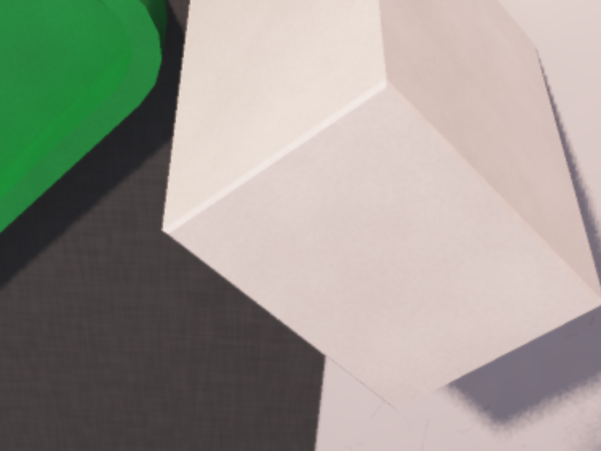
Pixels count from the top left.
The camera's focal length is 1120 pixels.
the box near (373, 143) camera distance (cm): 18.4
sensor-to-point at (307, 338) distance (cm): 21.6
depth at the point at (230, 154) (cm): 19.7
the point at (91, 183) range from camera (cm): 30.6
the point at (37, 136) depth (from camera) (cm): 29.1
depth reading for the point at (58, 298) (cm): 33.6
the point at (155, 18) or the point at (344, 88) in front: point at (344, 88)
